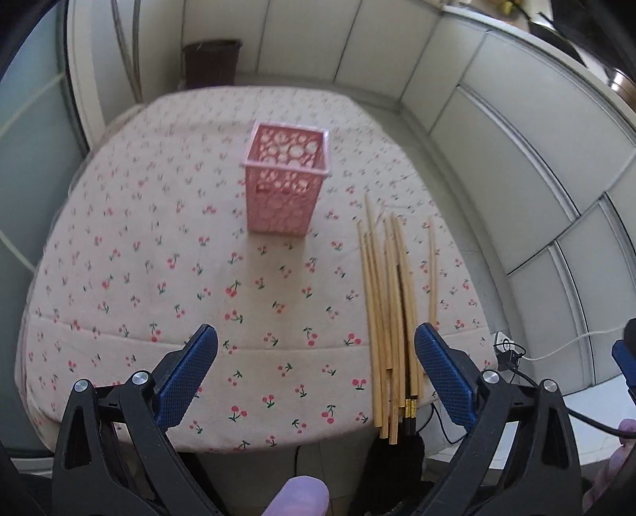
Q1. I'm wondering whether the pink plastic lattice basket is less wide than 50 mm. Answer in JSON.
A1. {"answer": false}

